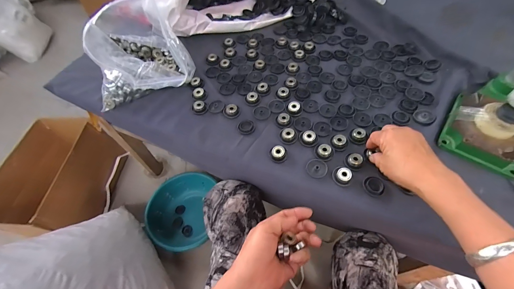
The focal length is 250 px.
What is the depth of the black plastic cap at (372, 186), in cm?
38.9
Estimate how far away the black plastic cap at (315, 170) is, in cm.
41.8
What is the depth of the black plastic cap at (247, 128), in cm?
47.2
